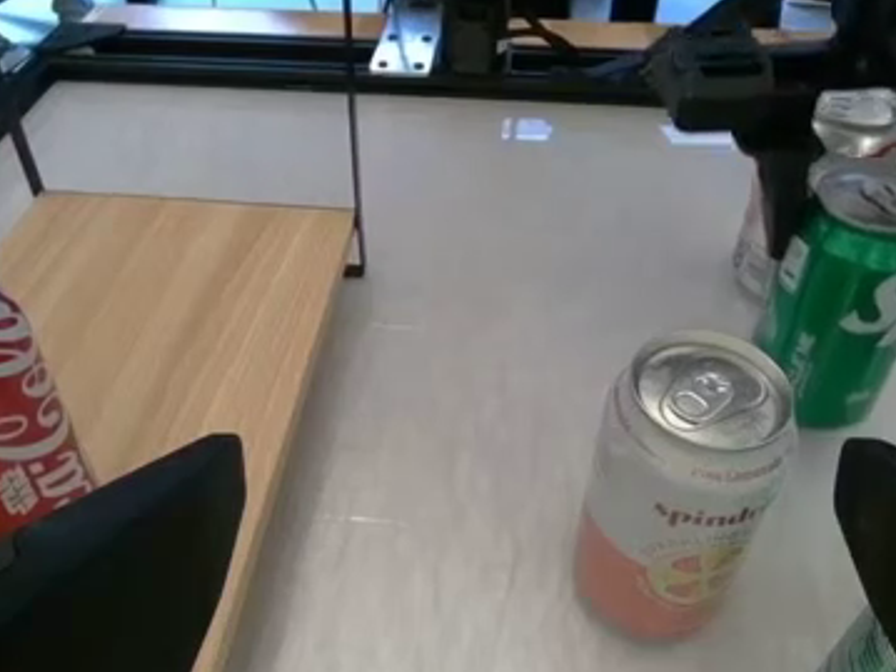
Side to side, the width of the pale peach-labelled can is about 5.9 cm.
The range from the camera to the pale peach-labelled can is 26.1 cm.
